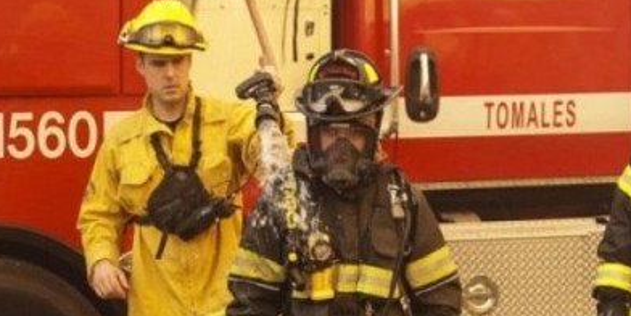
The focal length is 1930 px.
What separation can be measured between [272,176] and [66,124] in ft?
4.81

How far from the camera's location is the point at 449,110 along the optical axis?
6.80 metres

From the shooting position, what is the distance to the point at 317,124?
15.9 feet

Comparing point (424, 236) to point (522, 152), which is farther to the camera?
point (522, 152)

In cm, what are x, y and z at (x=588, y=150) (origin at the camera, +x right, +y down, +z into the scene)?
(99, -3, 701)

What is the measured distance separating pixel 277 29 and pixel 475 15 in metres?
0.70

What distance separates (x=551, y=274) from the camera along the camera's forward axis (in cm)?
688

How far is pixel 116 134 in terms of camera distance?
5.81 m

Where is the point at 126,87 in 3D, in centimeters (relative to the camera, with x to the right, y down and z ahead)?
(-61, -22, 629)

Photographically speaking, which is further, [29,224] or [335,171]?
[29,224]

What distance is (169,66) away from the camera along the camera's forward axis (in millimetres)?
5670

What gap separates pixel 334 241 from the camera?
485 centimetres

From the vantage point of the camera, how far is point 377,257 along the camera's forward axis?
4.86 m

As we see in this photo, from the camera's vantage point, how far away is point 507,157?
6920 mm

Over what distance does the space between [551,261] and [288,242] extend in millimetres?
2240

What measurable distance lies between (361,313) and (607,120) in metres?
2.42

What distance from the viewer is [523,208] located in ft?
23.8

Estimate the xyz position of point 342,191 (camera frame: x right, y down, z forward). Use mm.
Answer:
(67, 83, 4847)

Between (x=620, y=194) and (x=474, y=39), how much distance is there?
1250 mm

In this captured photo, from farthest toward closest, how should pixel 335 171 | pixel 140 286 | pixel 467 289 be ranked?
1. pixel 467 289
2. pixel 140 286
3. pixel 335 171

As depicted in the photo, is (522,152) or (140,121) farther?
(522,152)

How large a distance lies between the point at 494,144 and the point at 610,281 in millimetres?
1310

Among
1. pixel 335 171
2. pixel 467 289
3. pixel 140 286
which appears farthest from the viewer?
pixel 467 289
